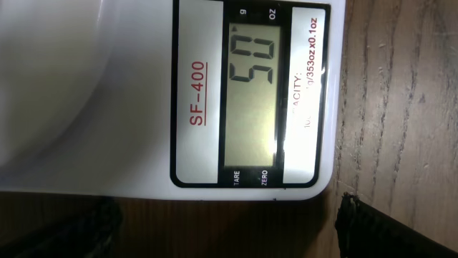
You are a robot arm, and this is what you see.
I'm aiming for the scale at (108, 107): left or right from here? The scale at (108, 107)? left.
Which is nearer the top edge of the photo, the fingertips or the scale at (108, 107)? The scale at (108, 107) is closer to the top edge than the fingertips.
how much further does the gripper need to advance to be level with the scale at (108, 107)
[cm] Close to 1.0 centimeters.
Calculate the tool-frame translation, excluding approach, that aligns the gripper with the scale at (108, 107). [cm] You'd move 4.4 centimeters to the left and 4.2 centimeters up.
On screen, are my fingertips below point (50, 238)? No.
